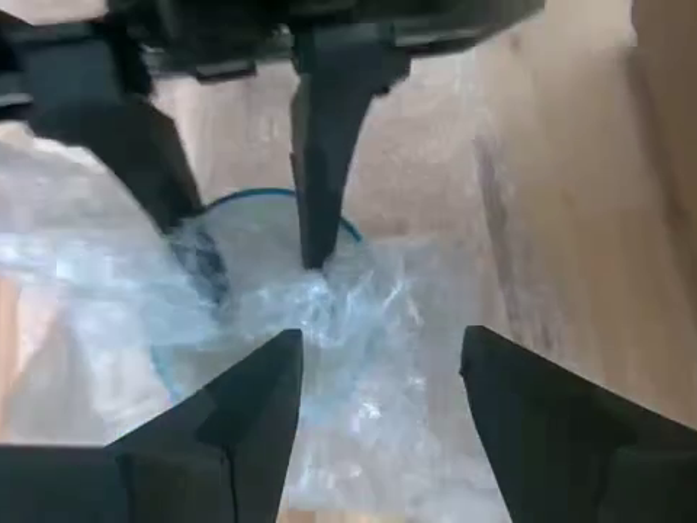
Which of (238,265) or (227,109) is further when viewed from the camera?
(227,109)

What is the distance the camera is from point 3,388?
0.28m

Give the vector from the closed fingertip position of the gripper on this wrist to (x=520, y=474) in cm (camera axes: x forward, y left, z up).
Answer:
(-2.9, -2.2, -1.7)

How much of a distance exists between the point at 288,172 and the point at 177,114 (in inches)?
3.48

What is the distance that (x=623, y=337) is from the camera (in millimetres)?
258

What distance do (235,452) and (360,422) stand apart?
0.21m

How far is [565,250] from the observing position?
271 millimetres

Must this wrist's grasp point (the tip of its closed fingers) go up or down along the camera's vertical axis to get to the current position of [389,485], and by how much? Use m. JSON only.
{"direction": "down", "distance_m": 0.101}

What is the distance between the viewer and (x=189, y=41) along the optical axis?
134 millimetres

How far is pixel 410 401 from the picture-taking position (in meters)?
0.26

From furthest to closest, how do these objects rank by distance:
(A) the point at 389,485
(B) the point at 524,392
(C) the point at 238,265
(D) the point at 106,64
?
(A) the point at 389,485, (C) the point at 238,265, (D) the point at 106,64, (B) the point at 524,392

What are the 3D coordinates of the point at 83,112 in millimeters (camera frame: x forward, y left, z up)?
(129, 74, 42)

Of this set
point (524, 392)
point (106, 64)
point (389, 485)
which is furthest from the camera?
point (389, 485)

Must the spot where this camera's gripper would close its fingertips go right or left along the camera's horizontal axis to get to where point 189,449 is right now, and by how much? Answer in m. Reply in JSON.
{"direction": "left", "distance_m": 0.026}

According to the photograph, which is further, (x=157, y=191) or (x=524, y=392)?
(x=157, y=191)

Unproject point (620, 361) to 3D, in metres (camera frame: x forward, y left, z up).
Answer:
(0.256, -0.147, -0.054)

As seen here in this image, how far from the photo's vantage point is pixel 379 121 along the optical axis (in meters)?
0.30

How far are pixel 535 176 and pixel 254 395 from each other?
0.26 m

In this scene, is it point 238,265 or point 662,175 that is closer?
point 238,265

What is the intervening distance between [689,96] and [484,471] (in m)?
0.22

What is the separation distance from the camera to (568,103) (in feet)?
0.95

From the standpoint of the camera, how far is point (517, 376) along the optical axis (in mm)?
80

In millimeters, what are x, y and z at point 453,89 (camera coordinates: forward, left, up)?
(298, -66, 108)

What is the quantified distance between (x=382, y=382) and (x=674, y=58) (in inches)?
9.03

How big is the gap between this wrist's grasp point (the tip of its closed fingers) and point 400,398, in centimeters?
16.2

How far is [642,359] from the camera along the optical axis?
255 mm
